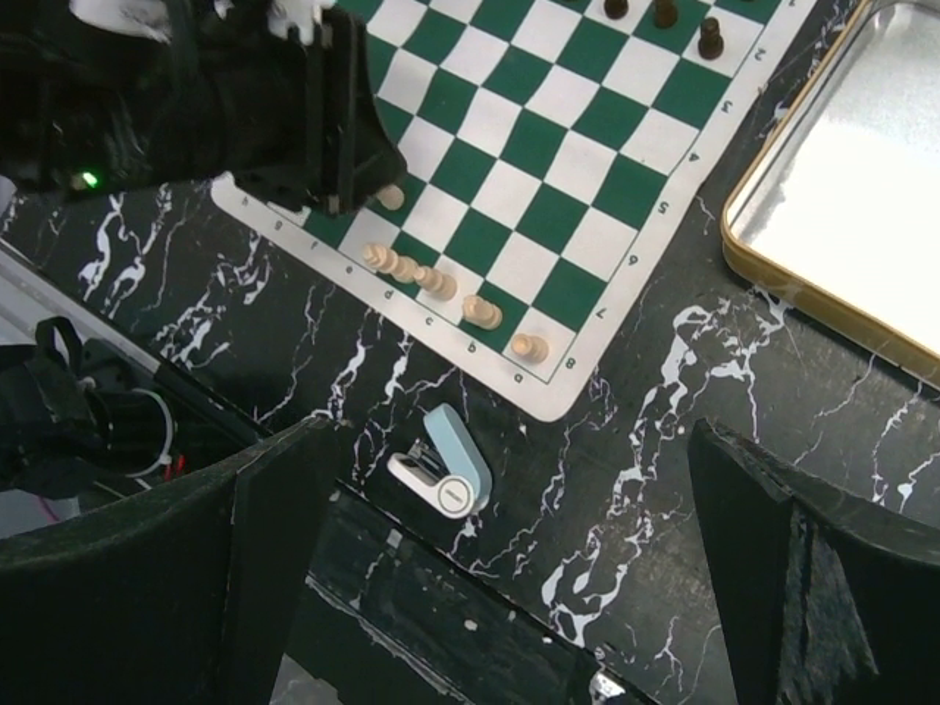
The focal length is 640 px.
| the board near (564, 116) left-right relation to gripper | right |
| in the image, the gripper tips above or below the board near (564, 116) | below |
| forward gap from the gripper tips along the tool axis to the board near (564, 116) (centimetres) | 30.5 |
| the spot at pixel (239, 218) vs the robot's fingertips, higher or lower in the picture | higher |
